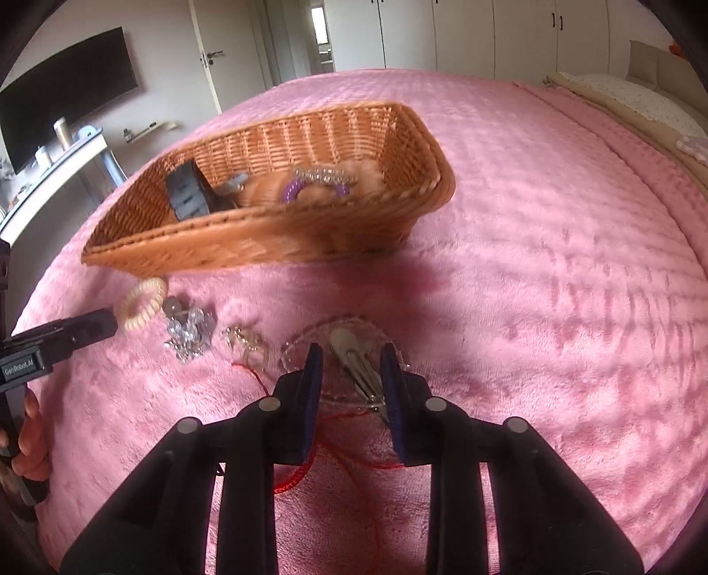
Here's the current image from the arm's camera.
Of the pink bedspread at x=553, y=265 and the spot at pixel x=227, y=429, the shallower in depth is the spot at pixel x=227, y=429.
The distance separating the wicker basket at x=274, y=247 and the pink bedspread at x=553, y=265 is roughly 18.9 centimetres.
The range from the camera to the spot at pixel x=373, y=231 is 14.6 centimetres.
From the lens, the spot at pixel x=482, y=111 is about 40.2 centimetres away.
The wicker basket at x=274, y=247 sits 15.7 centimetres from the camera.
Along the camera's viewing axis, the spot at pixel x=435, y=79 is 68.8 centimetres out.
